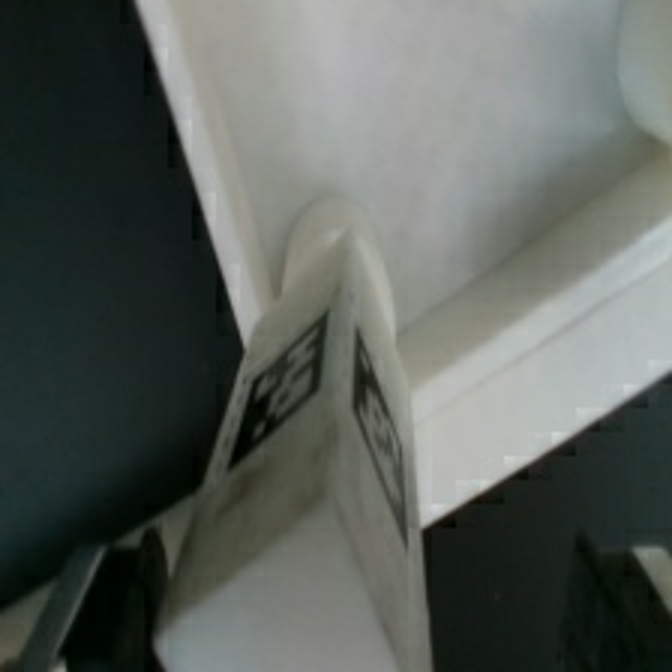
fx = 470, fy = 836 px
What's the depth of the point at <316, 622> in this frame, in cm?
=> 6.8
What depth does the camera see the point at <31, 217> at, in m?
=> 0.151
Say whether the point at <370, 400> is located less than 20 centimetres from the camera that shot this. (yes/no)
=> yes
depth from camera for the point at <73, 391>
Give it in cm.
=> 16.4
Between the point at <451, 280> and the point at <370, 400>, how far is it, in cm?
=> 8.0
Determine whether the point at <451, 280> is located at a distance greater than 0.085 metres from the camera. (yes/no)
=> yes
